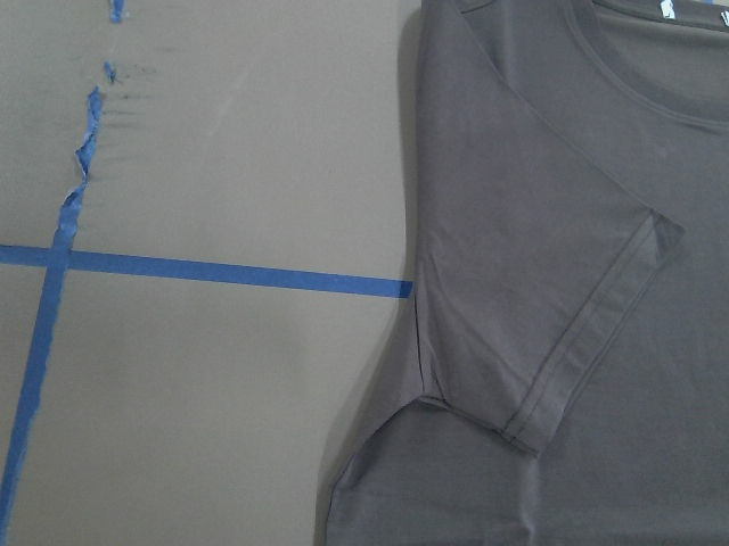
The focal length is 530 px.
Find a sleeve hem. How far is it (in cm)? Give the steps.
Position in the image: (530, 429)
Edges: (573, 320), (609, 343)
Size in the image = √((609 − 573)² + (343 − 320)²) = 43 px
Real size ≈ 2.5 cm
Depth = focal length × real size / size in the image = 530 × 2.5 / 43 = 30.8 cm
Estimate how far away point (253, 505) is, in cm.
25.9
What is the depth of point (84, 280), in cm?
27.1
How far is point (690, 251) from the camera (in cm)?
33.2
